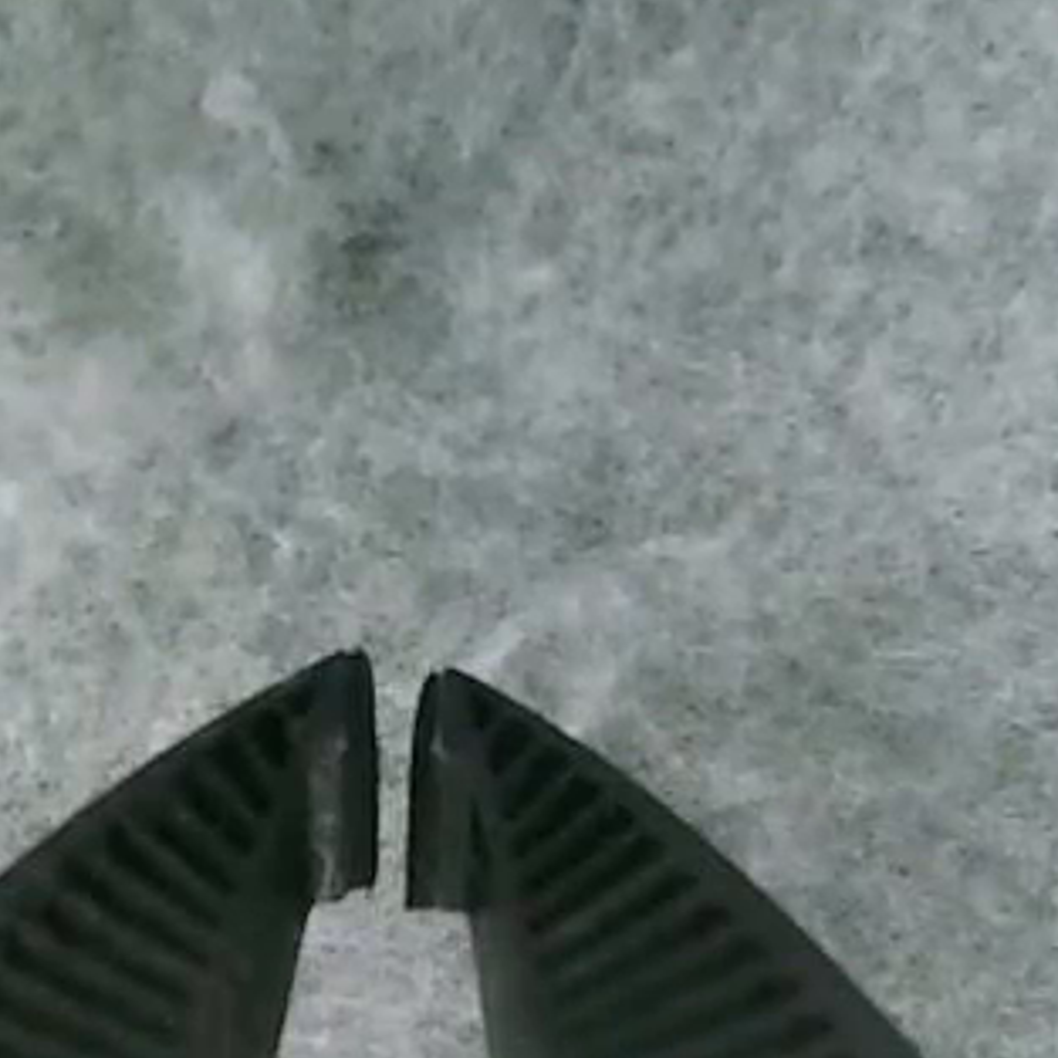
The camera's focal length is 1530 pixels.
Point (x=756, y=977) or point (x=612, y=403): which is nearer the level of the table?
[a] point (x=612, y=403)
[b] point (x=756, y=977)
a
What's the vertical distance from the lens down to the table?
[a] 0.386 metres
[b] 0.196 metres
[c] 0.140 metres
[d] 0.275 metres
c
